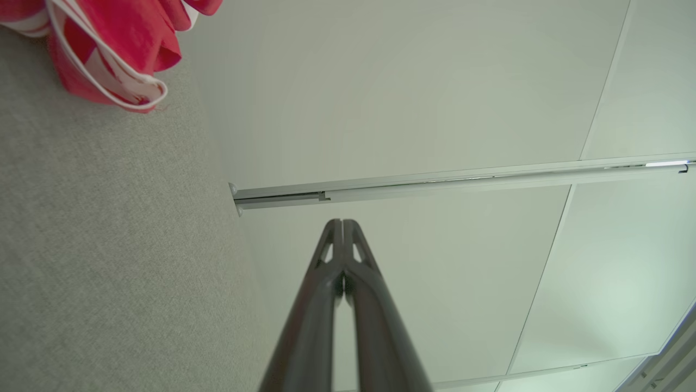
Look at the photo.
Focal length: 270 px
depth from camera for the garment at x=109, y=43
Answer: 119 millimeters.
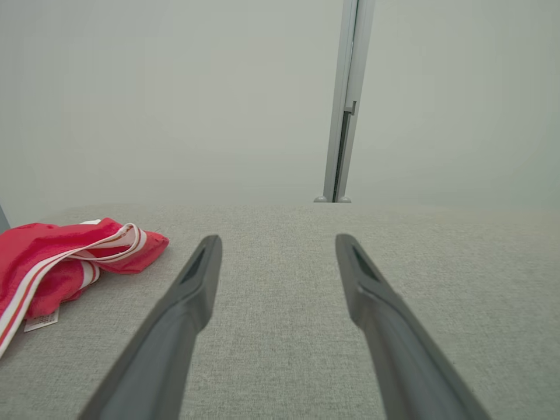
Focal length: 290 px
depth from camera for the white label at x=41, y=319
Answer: 240 millimeters.
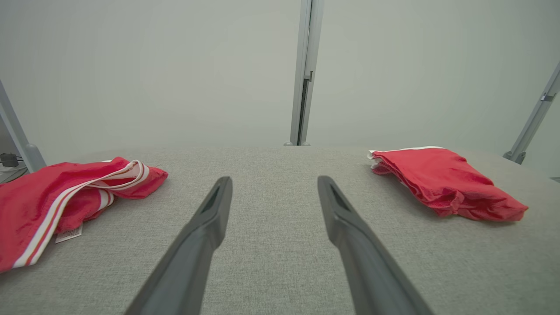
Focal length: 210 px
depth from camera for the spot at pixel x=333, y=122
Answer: 840 millimeters.
